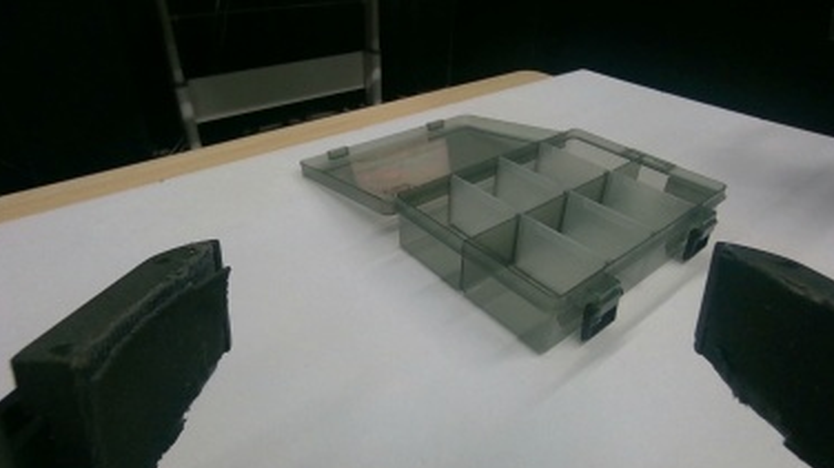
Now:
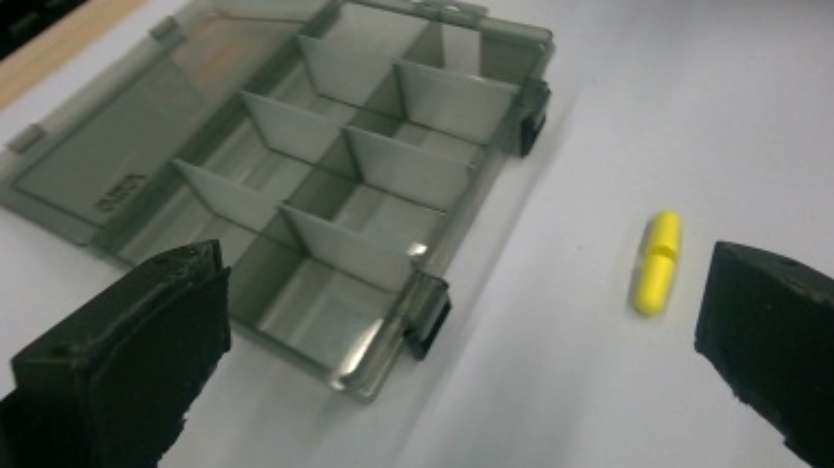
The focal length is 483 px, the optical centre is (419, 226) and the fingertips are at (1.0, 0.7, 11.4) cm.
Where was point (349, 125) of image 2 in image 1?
[571, 190]
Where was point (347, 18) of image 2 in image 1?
[569, 147]
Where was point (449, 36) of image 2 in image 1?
[643, 173]
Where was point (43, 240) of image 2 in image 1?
[334, 205]
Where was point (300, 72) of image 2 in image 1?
[531, 165]
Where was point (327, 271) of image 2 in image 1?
[519, 278]
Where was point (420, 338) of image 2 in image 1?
[591, 323]
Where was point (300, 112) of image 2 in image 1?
[538, 176]
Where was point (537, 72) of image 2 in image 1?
[709, 204]
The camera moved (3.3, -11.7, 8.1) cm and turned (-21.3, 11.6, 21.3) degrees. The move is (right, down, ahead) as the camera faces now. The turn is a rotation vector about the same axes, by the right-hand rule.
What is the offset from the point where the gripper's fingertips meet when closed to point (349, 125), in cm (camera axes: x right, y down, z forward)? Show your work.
Same point in image 1: (571, 190)
Lens distortion: small
With the camera's turn undone = (571, 190) rotated by (21.3, -11.6, -21.3) degrees = (421, -37)
Parallax in y = -37 - 125 = -162 px
Pixels from centre = -37 - 226 = -263 px
Depth = (focal length · move down - pixels from centre · move ahead) / parallax = (483 · (-11.7) - (-263) · 8.1) / (-162) = (-5651.1 - (-2130.3)) / (-162) = -3520.8 / (-162) = 21.7 cm
Right of the camera = (x - centre x) · depth / focal length = (349 - 419) · 21.7 / 483 = -3.1 cm
Down from the camera = (y - centre y) · depth / focal length = (125 - 226) · 21.7 / 483 = -4.5 cm
Offset = (right, down, depth) - fingertips = (-3.1, -4.5, 21.7) - (1.0, 0.7, 11.4) = (-4.1, -5.2, 10.3) cm
If I closed now, would that point be between the fingertips? no
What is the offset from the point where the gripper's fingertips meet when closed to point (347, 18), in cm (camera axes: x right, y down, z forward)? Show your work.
Same point in image 1: (569, 147)
Lens distortion: small
With the camera's turn undone = (569, 147) rotated by (21.3, -11.6, -21.3) degrees = (404, -89)
Parallax in y = -89 - 18 = -107 px
Pixels from centre = -89 - 226 = -315 px
Depth = (focal length · move down - pixels from centre · move ahead) / parallax = (483 · (-11.7) - (-315) · 8.1) / (-107) = (-5651.1 - (-2551.5)) / (-107) = -3099.6 / (-107) = 29.0 cm
Right of the camera = (x - centre x) · depth / focal length = (347 - 419) · 29.0 / 483 = -4.3 cm
Down from the camera = (y - centre y) · depth / focal length = (18 - 226) · 29.0 / 483 = -12.5 cm
Offset = (right, down, depth) - fingertips = (-4.3, -12.5, 29.0) - (1.0, 0.7, 11.4) = (-5.3, -13.2, 17.6) cm
If I closed now, would that point be between the fingertips? no
